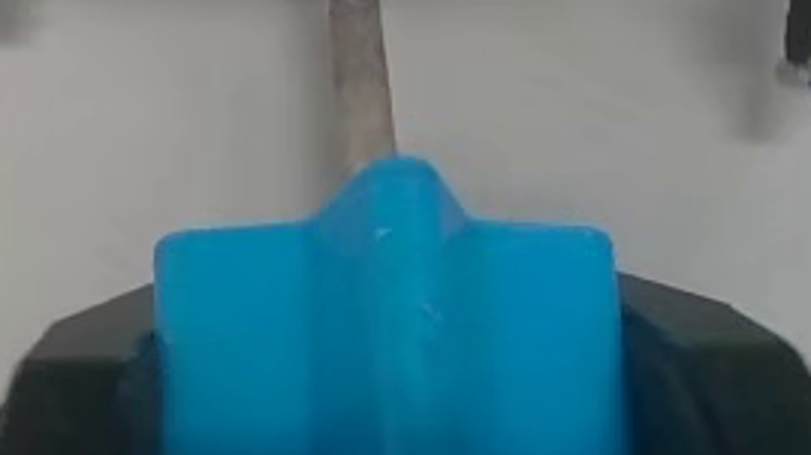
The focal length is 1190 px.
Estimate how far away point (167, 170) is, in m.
0.112
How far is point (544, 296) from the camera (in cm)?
8.0
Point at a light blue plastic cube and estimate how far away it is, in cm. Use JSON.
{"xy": [393, 450], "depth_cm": 7.1}
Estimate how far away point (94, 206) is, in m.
0.110
